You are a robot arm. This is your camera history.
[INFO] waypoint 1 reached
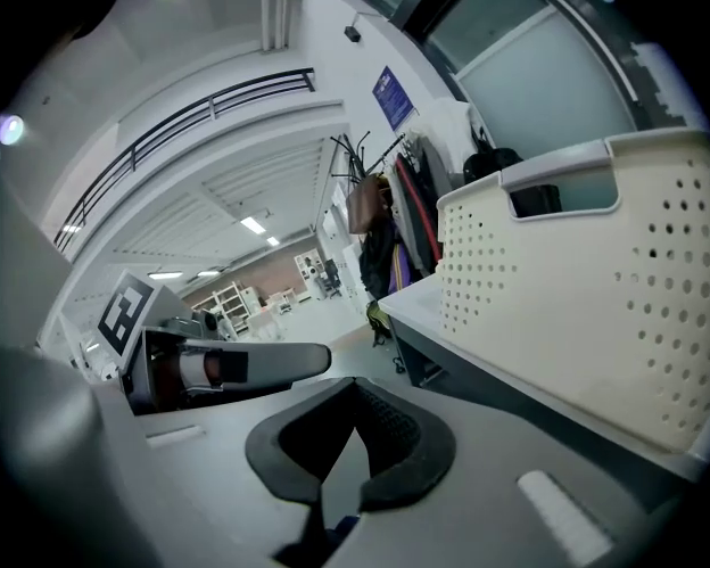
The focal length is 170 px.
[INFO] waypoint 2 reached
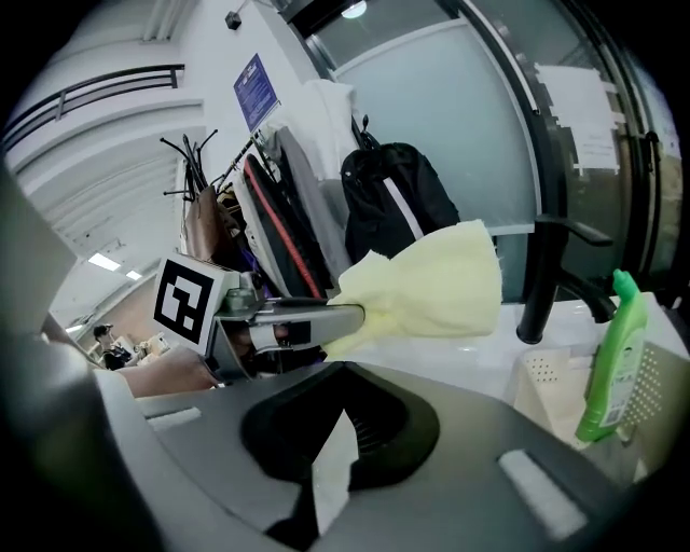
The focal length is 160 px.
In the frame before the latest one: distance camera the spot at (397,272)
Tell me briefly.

102.2 cm or so.

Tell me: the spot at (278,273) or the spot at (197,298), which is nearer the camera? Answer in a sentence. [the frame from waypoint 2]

It looks like the spot at (197,298) is nearer.

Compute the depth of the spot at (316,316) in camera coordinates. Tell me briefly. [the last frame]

Somewhere near 13.6 cm.

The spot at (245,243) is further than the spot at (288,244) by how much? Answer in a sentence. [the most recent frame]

The spot at (245,243) is 11.8 cm farther back.

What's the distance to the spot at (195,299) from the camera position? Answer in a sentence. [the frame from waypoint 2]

I'd estimate 9.3 cm.

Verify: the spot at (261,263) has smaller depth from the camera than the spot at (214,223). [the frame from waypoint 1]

No

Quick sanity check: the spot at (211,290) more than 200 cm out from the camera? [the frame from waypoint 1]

Yes

